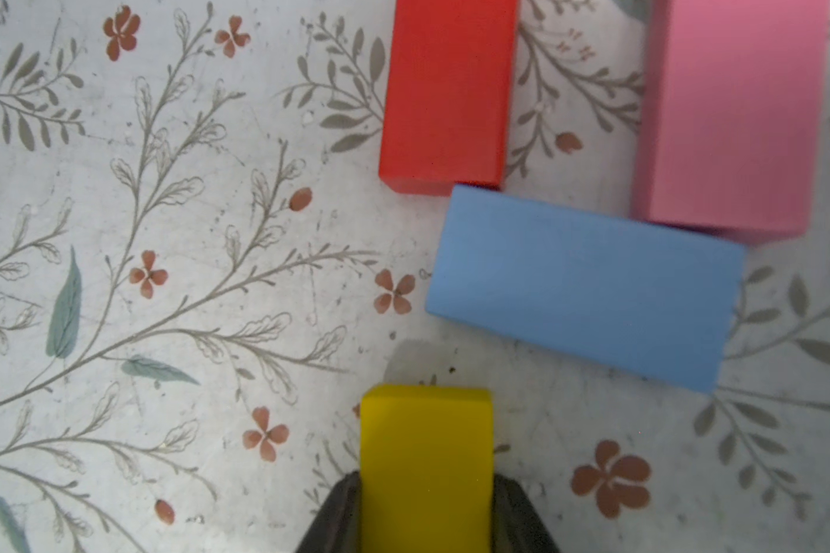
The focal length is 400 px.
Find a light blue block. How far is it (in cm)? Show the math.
Position in the image: (615, 291)
Opposite edges: (438, 247), (731, 320)
Apparent span = √((731 − 438)² + (320 − 247)²) = 302 px
Actual span ≈ 6.0 cm
Distance = focal length × actual span / apparent span = 400 × 6.0 / 302 = 7.9 cm
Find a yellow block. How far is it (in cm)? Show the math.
Position in the image: (427, 470)
Opposite edges: (360, 510), (490, 512)
Apparent span = √((490 − 360)² + (512 − 510)²) = 130 px
Actual span ≈ 2.8 cm
Distance = focal length × actual span / apparent span = 400 × 2.8 / 130 = 8.6 cm
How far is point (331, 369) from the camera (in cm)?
11.1
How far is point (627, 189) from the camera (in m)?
0.096
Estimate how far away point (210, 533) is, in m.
0.117
